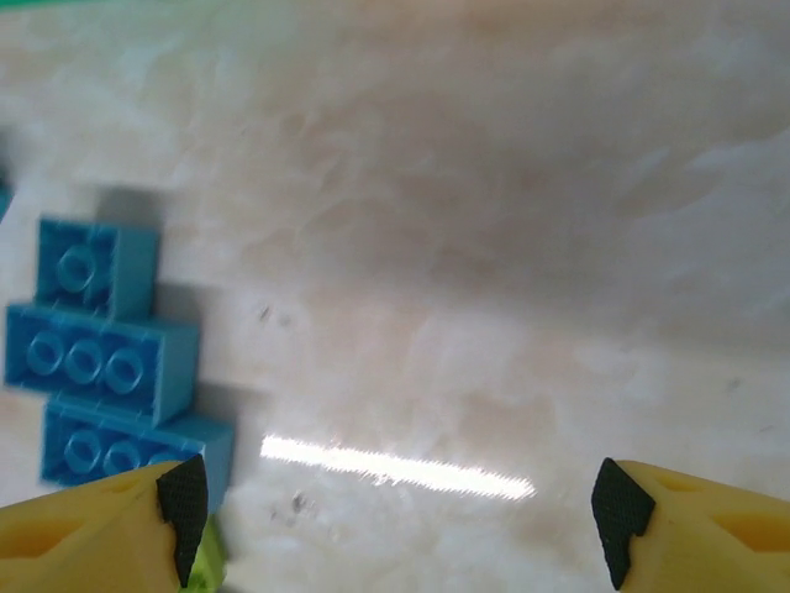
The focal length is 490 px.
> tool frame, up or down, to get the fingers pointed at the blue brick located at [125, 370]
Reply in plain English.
To aim directly at the blue brick located at [125, 370], the end effector must shift, in its own frame, down.
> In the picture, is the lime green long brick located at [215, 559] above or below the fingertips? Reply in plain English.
The lime green long brick located at [215, 559] appears below the fingertips in the picture.
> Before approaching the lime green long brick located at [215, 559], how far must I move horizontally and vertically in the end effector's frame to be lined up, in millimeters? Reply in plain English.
Aligning the claw with the lime green long brick located at [215, 559] in the gripper's own frame takes 69 millimeters left and 95 millimeters down.
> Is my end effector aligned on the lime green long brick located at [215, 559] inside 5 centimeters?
no
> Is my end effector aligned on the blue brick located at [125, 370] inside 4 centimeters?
no
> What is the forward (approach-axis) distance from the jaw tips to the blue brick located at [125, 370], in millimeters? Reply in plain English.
Along the tool axis, the blue brick located at [125, 370] sits beyond the tool tip by 73 millimeters.
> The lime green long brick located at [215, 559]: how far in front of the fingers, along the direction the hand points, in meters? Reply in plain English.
The approach depth from the fingertips to the lime green long brick located at [215, 559] is about 0.054 meters.
